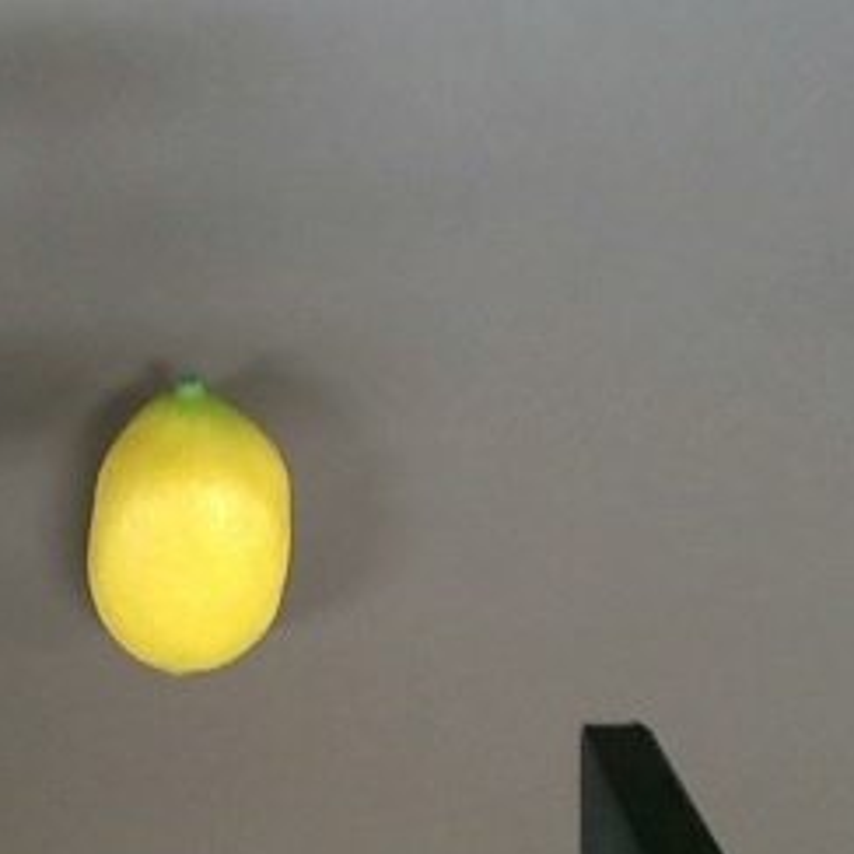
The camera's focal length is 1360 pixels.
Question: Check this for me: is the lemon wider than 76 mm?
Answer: nope

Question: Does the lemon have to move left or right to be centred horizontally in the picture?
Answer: right

